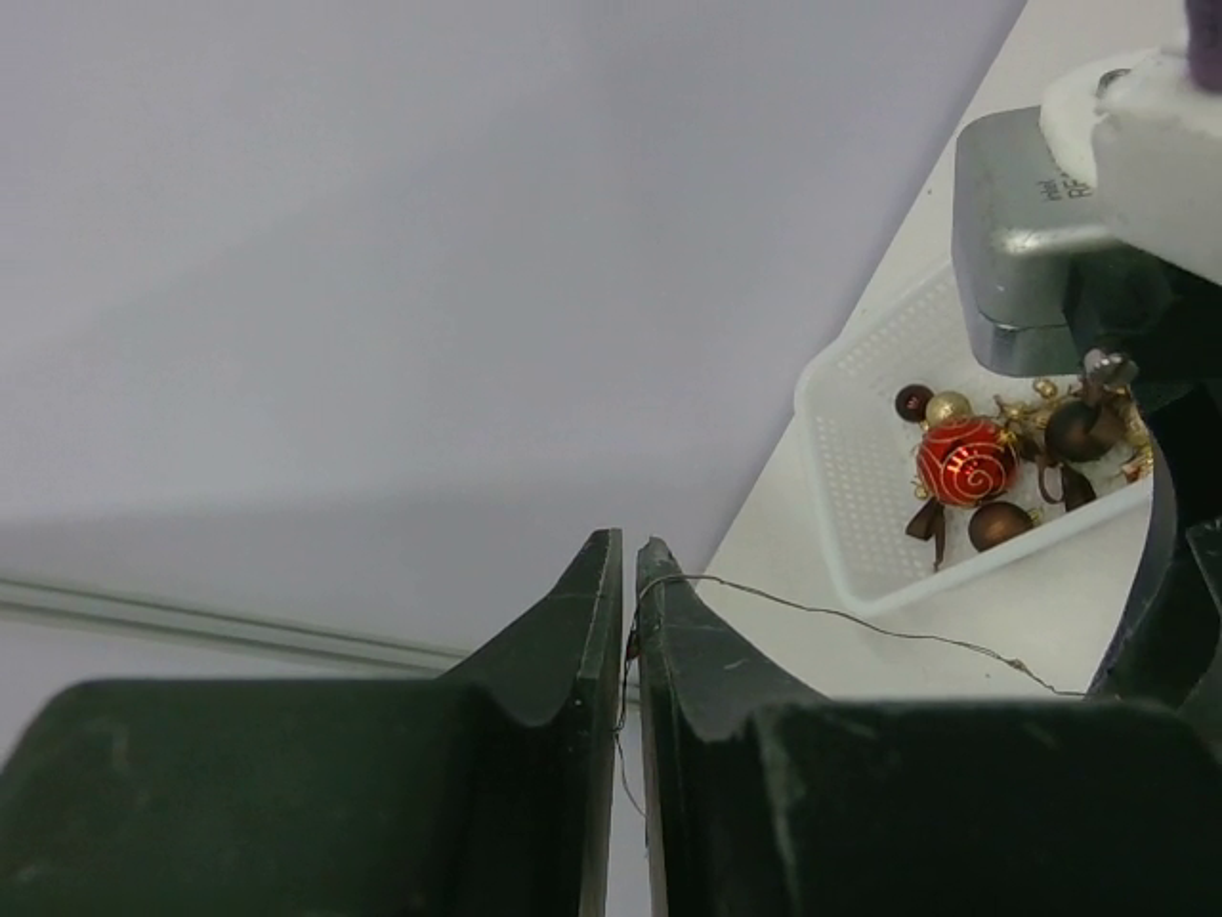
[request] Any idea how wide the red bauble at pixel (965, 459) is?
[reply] I'd put it at 73 mm.
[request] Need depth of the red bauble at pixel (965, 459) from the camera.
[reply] About 589 mm.
